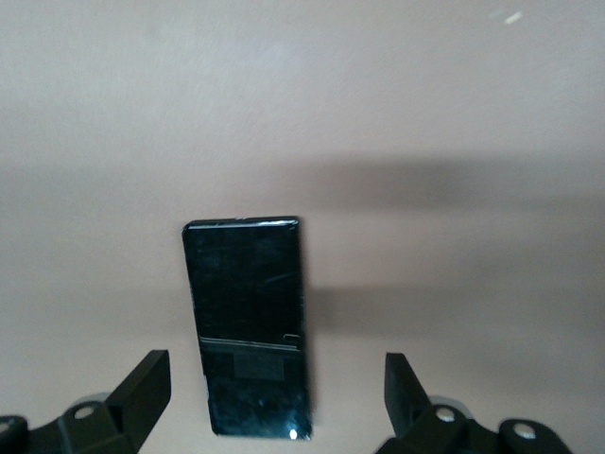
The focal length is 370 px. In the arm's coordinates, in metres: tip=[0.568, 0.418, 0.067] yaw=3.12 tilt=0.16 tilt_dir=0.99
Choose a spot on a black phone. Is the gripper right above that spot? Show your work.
Black phone: at (244, 269)
Going straight down, the gripper lands at: (295, 297)
Error right in the image ≈ -0.031 m
Error up in the image ≈ 0.018 m
Image right, in the arm's axes = (cos(yaw), sin(yaw)) = (cos(3.12), sin(3.12)) = (-1.000, 0.022)
Image up, in the arm's axes = (-sin(yaw), cos(yaw)) = (-0.022, -1.000)
Move = error right × image right + error up × image up = -0.031 × (-1.000, 0.022) + 0.018 × (-0.022, -1.000) = (0.031, -0.019) m
New position = tip + move = (0.568, 0.418) + (0.031, -0.019) = (0.599, 0.399) m
Distance to move = √(0.031² + (-0.019)²) = 0.036 m
Lined up (within 0.02 m)? 0.036 ≥ 0.02, so no
